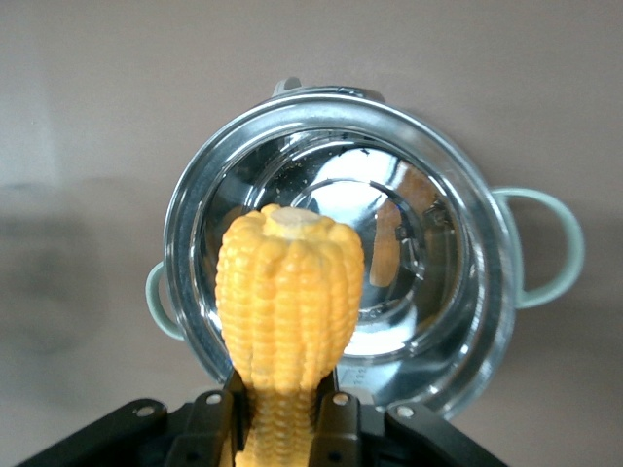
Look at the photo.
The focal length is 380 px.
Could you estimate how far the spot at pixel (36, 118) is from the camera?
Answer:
Around 48.4 cm.
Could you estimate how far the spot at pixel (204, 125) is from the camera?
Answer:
Around 40.4 cm.
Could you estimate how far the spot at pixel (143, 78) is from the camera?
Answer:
Around 41.9 cm.
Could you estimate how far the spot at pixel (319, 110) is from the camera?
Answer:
Around 22.3 cm.
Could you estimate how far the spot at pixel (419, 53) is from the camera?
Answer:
Around 32.3 cm.
